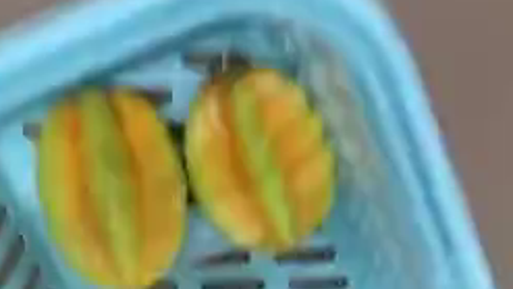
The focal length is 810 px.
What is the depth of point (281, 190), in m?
0.396
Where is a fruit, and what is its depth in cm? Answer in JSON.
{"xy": [111, 169], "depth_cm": 37.8}
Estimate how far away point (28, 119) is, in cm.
43.2
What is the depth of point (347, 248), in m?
0.485
